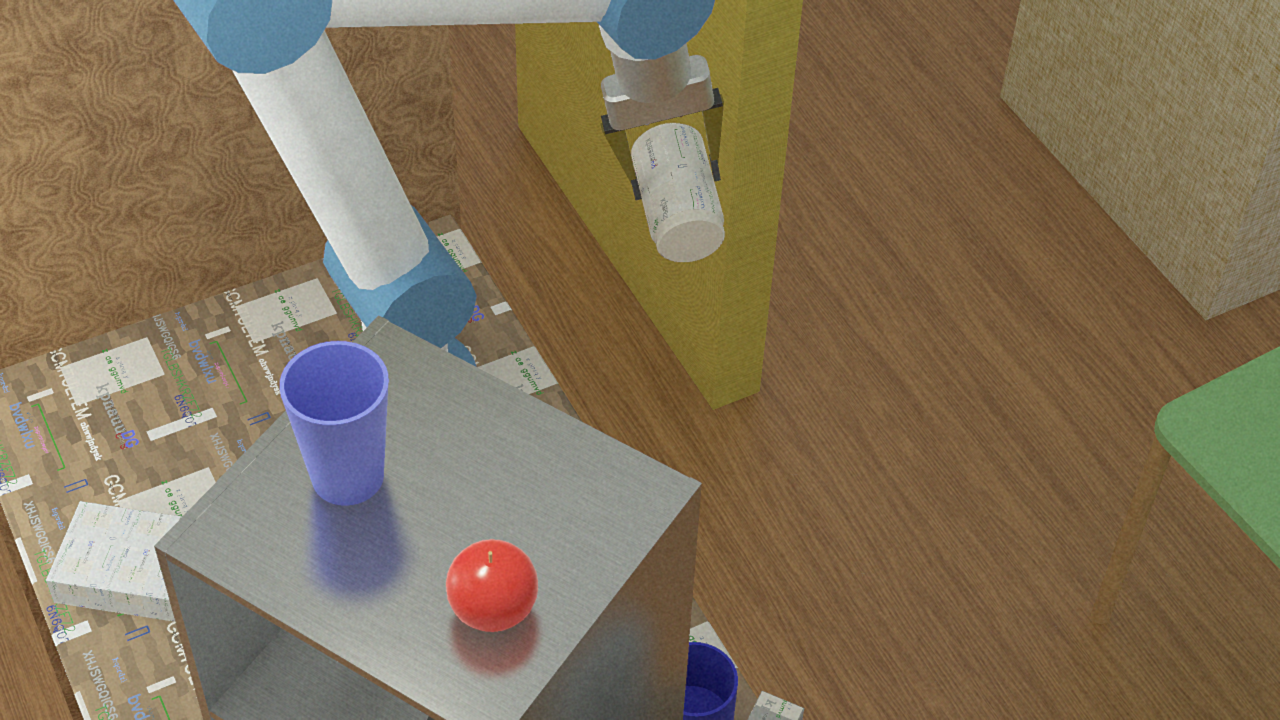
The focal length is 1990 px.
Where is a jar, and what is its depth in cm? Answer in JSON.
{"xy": [678, 192], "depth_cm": 200.8}
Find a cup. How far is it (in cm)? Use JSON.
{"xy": [338, 395], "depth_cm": 140.4}
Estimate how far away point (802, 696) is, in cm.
282.4
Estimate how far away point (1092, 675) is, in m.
2.858
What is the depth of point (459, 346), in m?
2.046
